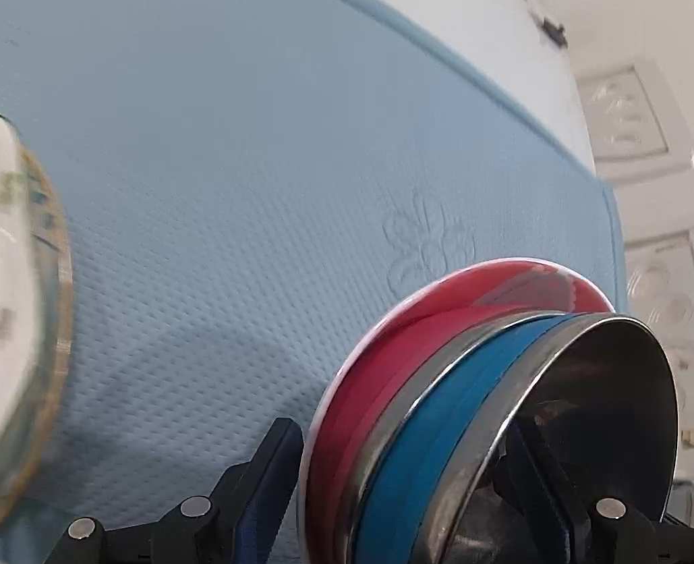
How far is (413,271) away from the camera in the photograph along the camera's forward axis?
10.77 inches

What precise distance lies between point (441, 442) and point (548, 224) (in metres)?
0.362

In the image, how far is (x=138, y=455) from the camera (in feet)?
0.524

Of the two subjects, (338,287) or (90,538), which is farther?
(338,287)

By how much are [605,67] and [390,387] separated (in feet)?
3.368

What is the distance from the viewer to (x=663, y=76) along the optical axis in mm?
603

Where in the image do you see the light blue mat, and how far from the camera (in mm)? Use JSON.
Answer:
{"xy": [205, 138], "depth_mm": 227}

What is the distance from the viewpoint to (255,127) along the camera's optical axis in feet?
0.809

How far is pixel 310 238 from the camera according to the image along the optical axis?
243 mm

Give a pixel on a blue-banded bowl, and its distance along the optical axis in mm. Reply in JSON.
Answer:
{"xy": [427, 476], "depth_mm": 75}

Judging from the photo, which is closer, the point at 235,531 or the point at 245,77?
the point at 235,531

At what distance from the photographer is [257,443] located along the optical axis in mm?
189

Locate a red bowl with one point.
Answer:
(400, 341)

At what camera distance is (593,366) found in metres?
0.126

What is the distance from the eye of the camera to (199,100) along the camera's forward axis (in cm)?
23.1

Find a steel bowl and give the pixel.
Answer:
(583,476)

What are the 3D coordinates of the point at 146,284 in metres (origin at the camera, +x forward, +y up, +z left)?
(0.188, 0.001, 0.099)

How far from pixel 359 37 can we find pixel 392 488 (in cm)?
36.0

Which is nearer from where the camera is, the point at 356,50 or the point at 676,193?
the point at 356,50

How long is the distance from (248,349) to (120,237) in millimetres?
89

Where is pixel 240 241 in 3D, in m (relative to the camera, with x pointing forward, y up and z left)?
(0.220, 0.022, 0.058)

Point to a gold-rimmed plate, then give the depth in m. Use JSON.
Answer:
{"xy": [50, 381], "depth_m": 0.121}
